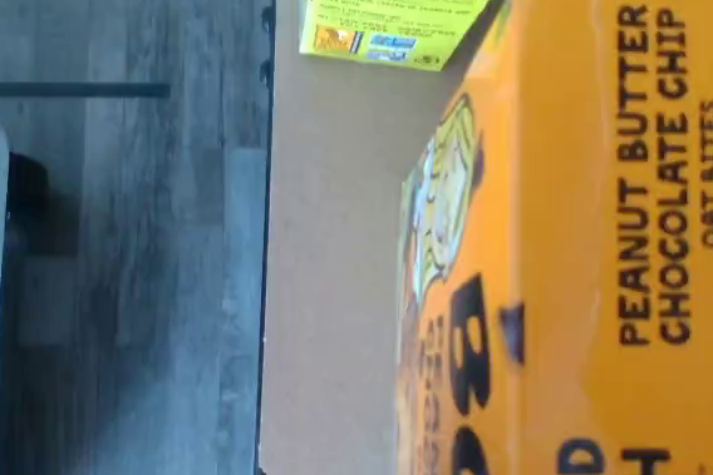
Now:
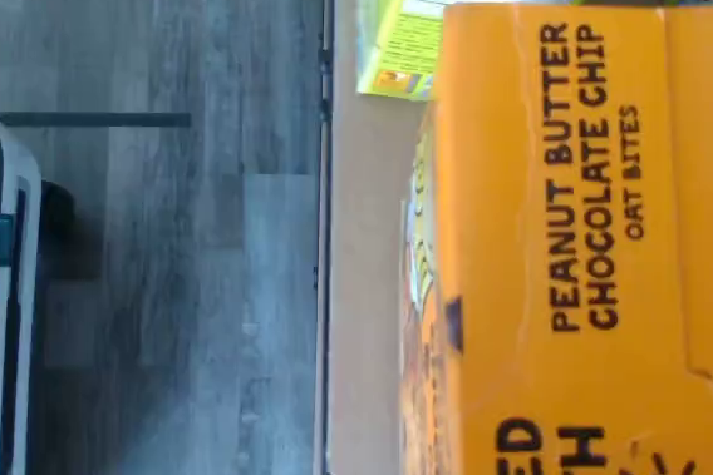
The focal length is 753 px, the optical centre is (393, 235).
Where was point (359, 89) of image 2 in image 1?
[301, 49]
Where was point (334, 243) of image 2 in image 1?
[272, 220]
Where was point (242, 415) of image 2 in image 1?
[222, 394]
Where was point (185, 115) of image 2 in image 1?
[164, 86]
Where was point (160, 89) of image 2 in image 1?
[138, 58]
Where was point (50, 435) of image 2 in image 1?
[26, 413]
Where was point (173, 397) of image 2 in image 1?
[152, 376]
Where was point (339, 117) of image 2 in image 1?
[280, 80]
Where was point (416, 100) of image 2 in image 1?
[364, 63]
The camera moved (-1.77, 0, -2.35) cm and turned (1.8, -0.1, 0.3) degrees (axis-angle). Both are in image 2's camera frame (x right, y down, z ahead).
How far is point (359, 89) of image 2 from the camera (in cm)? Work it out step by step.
Match in image 1: (301, 49)
Lens distortion: small
With the camera's turn undone = (301, 49) rotated by (-1.8, 0.1, -0.3) degrees = (302, 74)
Shift in x = 302 - 359 = -57 px
Pixels from centre = 302 - 393 = -91 px
Depth = (focal length * move right - pixels from centre * move ahead) / shift = (753 * (-1.77) - (-91) * (-2.35)) / (-57) = (-1332.81 - 213.85) / (-57) = -1546.66 / (-57) = 27.1 cm
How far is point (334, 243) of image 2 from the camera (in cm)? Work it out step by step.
Match in image 1: (272, 220)
Lens distortion: small
With the camera's turn undone = (272, 220) rotated by (-1.8, 0.1, -0.3) degrees = (273, 244)
Shift in x = 273 - 334 = -61 px
Pixels from centre = 273 - 393 = -120 px
Depth = (focal length * move right - pixels from centre * move ahead) / shift = (753 * (-1.77) - (-120) * (-2.35)) / (-61) = (-1332.81 - 282) / (-61) = -1614.81 / (-61) = 26.5 cm
